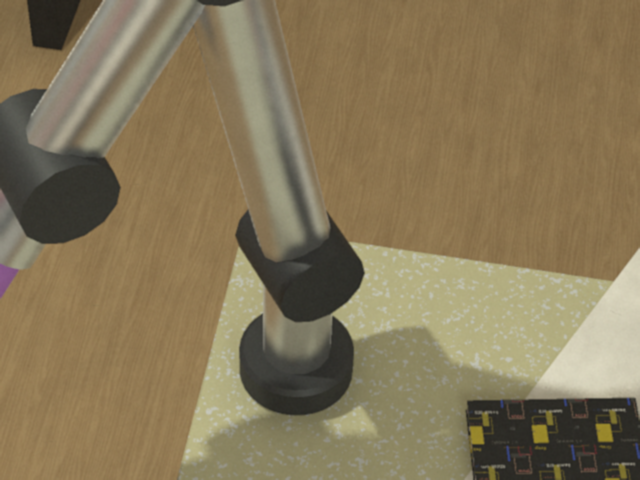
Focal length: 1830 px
Depth estimate for the surface at (352, 153), please.
Around 263 centimetres.
Depth estimate for the surface at (339, 300), please.
Around 145 centimetres.
Depth estimate for the surface at (22, 274), please.
Around 247 centimetres.
Depth estimate for the surface at (574, 198), please.
Around 259 centimetres.
